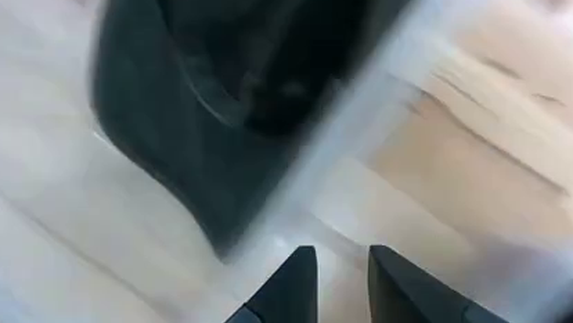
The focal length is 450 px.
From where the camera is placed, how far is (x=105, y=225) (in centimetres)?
31.4

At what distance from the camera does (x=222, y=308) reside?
300 millimetres

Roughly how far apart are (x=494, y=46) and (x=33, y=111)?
0.999ft

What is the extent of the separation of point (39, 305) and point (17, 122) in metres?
0.132

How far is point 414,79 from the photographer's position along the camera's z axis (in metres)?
0.271

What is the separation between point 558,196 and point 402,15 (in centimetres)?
14.1

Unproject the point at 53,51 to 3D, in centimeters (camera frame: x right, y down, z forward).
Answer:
(-15.7, -7.3, 31.7)

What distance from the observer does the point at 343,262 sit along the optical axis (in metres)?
0.282

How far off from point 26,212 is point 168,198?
108 millimetres

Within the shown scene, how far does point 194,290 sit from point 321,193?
0.360 ft

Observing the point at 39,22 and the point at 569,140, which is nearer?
the point at 569,140

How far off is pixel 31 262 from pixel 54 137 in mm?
92

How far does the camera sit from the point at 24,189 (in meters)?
0.326

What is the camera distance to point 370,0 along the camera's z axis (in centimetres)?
26.6

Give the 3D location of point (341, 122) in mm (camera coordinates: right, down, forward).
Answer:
(34, -24, 280)

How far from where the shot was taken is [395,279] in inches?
3.25

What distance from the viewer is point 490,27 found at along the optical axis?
0.859 ft

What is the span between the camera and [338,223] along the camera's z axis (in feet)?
0.927

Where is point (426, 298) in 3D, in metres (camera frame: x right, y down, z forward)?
(0.024, 0.023, 0.074)

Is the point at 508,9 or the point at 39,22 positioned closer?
the point at 508,9
